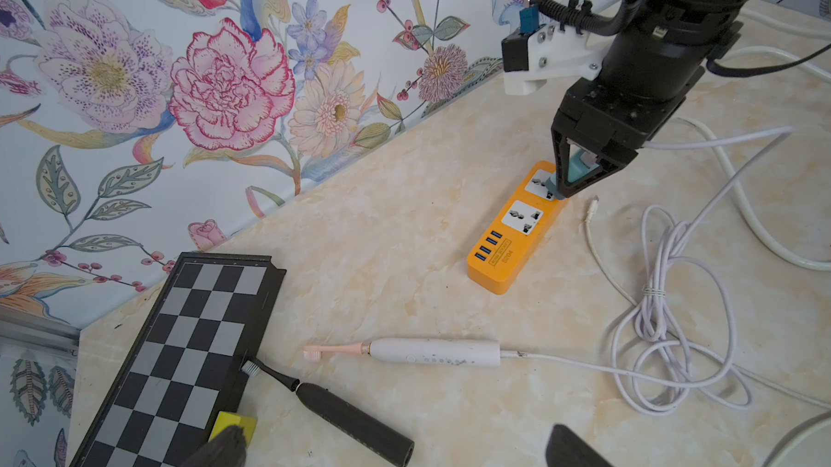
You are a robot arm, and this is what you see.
Prompt: Measured horizontally, which side edge of the photo is a shorter distance from the chessboard at x=182, y=380: right or left?
Response: left

Prompt: Which half of the photo, left or right, would you crop off to keep the part of the chessboard at x=182, y=380?
Response: right

Prompt: Which sideways direction, left or right, would not bring the gripper nearer to the orange power strip as the camera sees it?
Response: left

Prompt: To place a caption next to the orange power strip inside the gap between the orange power strip and the gripper, should it sit to the right or left of the orange power strip?
Response: left

